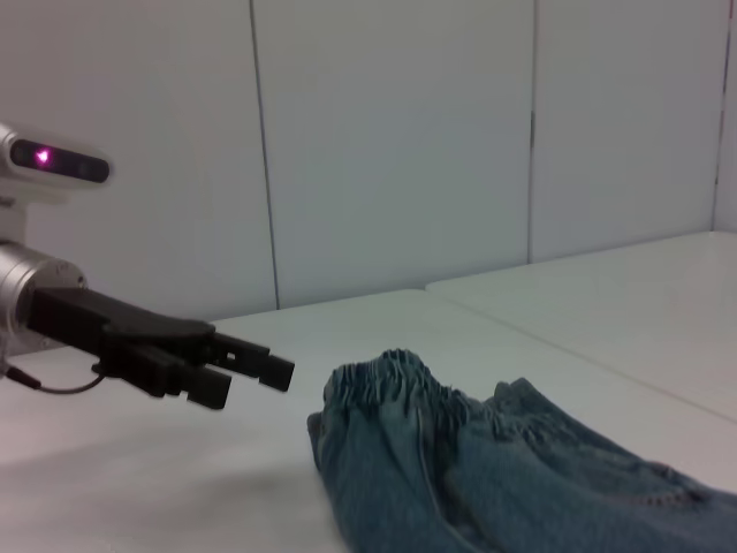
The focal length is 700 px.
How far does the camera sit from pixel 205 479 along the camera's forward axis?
0.48 meters

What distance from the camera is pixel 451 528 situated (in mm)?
364

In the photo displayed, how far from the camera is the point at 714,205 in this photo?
45.26 inches

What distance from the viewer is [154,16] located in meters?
0.71

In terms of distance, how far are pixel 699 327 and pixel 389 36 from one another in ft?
1.56

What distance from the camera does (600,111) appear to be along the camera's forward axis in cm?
99.1

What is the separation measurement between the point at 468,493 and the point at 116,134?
1.784 ft

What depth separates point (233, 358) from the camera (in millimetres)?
463

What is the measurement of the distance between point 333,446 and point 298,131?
46.4 cm

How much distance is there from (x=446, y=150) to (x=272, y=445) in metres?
0.51

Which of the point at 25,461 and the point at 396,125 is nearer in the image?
the point at 25,461

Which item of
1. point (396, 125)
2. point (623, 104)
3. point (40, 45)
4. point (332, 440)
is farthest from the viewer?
point (623, 104)

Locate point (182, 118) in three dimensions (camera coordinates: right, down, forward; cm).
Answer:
(-20.7, -17.2, 75.4)

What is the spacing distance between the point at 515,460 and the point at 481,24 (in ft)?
2.08

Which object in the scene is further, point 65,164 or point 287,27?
point 287,27

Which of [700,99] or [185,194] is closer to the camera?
[185,194]

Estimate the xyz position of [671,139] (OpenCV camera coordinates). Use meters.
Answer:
(0.448, -0.209, 1.066)

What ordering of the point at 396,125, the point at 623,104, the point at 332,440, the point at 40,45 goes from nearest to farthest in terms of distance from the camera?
the point at 332,440, the point at 40,45, the point at 396,125, the point at 623,104

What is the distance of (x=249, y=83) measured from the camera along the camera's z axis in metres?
0.77

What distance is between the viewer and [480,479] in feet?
1.27

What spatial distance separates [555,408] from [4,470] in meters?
0.41

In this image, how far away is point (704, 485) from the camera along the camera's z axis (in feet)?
1.42

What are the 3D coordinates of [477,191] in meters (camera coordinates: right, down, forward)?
(0.137, -0.117, 0.940)
